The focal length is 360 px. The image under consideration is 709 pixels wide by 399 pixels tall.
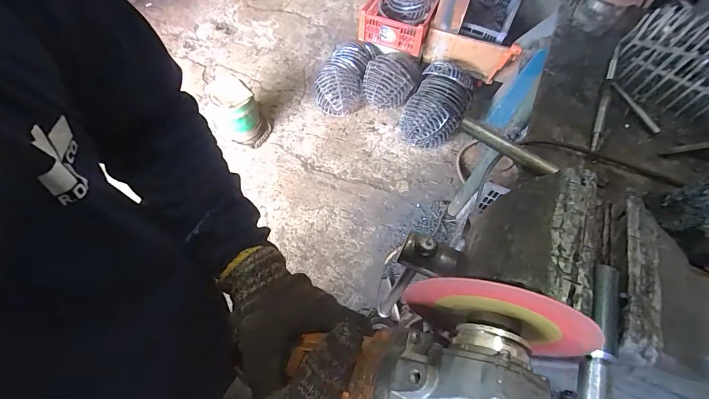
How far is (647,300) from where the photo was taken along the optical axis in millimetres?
221

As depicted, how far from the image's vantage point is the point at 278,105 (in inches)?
67.84

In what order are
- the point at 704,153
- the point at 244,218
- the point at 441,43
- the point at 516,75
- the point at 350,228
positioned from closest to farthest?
the point at 244,218 < the point at 704,153 < the point at 350,228 < the point at 516,75 < the point at 441,43

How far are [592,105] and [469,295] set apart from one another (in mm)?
562

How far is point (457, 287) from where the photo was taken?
0.189 m

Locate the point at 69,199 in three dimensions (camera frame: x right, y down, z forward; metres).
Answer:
(-0.152, 0.000, 0.194)

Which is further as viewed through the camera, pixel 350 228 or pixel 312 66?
pixel 312 66

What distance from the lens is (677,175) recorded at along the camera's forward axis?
0.583m

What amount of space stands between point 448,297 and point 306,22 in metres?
2.189

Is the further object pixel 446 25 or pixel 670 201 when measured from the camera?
pixel 446 25

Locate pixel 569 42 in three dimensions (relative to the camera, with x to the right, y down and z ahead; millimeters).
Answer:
(410, -300, 693)

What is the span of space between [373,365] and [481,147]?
1.585 m

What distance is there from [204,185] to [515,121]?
2.810 feet

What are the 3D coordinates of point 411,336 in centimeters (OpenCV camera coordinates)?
(3.3, 7.9, 21.0)

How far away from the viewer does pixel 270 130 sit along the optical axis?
165.6cm

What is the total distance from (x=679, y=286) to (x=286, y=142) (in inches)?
59.20

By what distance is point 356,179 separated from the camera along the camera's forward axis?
1554 mm

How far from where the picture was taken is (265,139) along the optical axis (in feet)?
5.311

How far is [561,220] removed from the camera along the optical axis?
0.805 ft

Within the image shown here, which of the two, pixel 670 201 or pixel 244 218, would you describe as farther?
pixel 670 201

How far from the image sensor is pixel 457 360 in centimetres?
18.3

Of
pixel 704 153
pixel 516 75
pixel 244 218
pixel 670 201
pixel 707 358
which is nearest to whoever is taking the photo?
pixel 707 358

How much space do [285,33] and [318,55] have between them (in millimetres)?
238
